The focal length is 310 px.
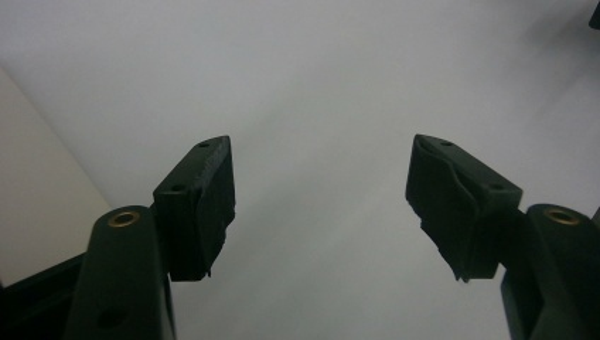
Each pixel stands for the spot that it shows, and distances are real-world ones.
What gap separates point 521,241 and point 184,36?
25.8cm

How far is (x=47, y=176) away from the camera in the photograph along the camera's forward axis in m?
0.198

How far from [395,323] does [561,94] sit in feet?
0.796

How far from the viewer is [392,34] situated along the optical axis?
0.267 m

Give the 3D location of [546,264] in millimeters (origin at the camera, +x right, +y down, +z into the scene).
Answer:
(47, 18, 58)

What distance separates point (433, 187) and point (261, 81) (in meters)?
0.178

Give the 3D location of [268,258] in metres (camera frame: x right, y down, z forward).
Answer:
(-0.020, 0.056, 0.196)

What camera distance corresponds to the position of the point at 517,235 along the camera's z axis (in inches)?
2.85

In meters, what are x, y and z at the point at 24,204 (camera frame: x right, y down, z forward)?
(-0.172, 0.021, 0.190)

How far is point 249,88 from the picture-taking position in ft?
0.770

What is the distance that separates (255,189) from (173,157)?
61 mm

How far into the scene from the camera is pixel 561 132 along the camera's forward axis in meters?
0.250

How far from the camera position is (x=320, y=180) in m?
0.216

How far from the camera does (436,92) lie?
0.824ft

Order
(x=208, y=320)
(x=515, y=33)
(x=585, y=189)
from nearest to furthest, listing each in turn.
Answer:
(x=208, y=320)
(x=585, y=189)
(x=515, y=33)

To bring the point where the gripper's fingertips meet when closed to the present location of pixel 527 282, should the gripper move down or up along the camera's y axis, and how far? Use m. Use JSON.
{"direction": "down", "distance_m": 0.029}

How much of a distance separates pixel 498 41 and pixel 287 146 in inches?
8.69

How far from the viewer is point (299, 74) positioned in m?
0.244

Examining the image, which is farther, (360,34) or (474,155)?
(360,34)

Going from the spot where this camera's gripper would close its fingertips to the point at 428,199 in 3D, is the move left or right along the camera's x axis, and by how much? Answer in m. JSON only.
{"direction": "right", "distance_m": 0.035}

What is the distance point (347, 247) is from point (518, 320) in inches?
5.53

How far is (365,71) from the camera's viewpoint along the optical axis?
0.251 meters

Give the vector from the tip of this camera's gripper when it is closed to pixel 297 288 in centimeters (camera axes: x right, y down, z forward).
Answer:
(-0.6, 7.8, 8.4)

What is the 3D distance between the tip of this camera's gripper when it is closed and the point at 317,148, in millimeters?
117

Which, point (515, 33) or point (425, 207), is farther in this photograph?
point (515, 33)

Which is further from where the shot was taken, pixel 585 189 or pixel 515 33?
pixel 515 33

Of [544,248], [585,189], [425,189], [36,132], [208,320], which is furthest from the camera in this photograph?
[585,189]
